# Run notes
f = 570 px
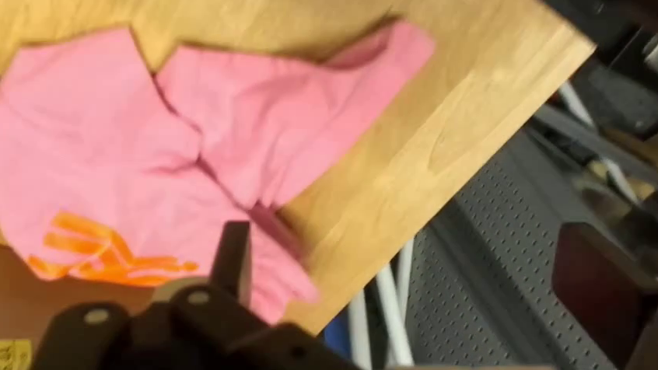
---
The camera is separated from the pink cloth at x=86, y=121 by 14.0 in.
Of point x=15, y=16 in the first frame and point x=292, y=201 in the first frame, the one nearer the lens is point x=15, y=16 in the first frame.
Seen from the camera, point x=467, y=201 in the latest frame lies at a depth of 51.1 in.
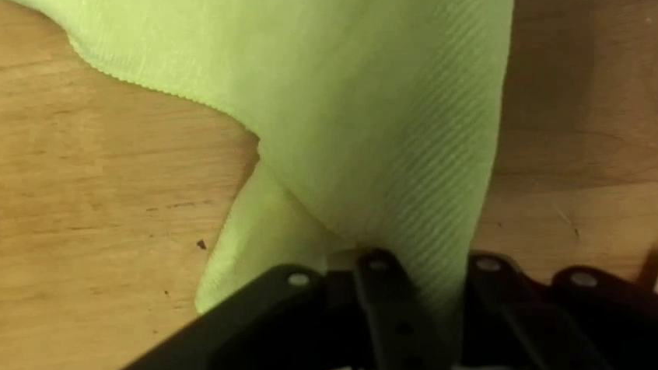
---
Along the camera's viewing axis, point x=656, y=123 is 9.1 in out.
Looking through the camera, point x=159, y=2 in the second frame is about 8.4 in away.
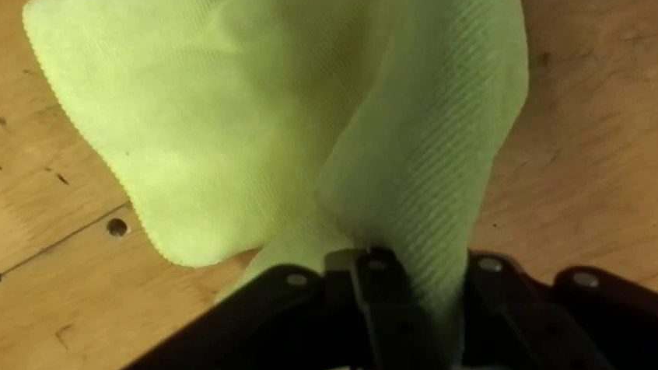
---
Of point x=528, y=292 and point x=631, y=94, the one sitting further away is point x=631, y=94.
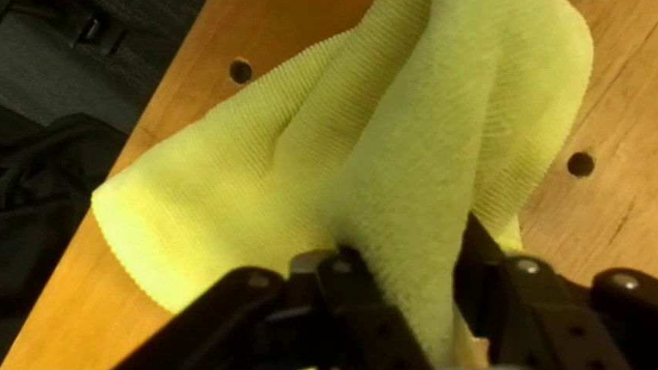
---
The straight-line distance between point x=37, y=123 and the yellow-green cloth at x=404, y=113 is 46.2 in.
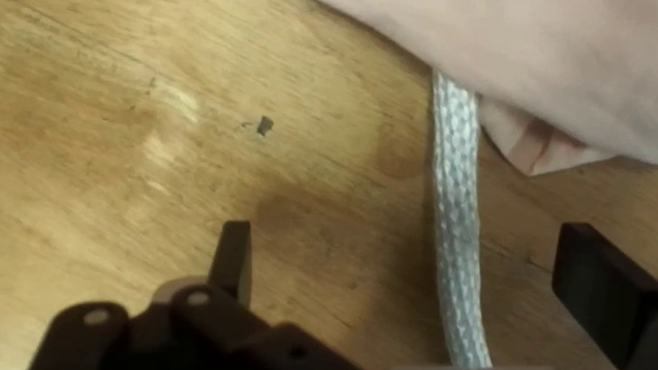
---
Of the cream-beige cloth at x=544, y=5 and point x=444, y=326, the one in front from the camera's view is the cream-beige cloth at x=544, y=5.
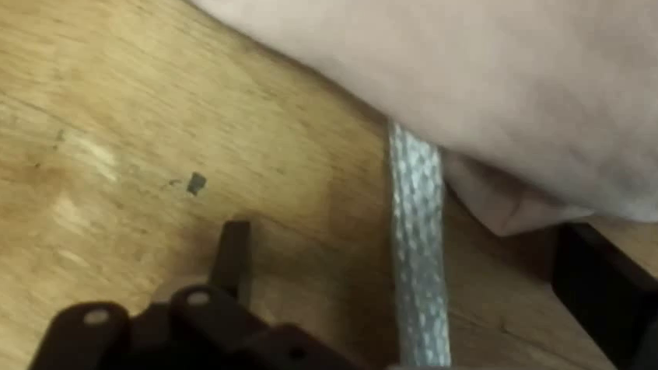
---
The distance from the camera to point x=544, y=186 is 5.6 in.
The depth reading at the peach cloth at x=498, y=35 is 5.2 in.
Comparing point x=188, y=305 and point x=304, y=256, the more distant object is point x=304, y=256.
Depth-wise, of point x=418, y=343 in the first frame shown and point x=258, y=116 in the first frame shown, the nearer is point x=258, y=116 in the first frame shown.
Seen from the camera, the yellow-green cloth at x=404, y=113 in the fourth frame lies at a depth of 5.6 in.
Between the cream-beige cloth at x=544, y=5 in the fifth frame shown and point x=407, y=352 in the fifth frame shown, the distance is 4.8 in.
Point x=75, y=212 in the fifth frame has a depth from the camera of 7.8 in.
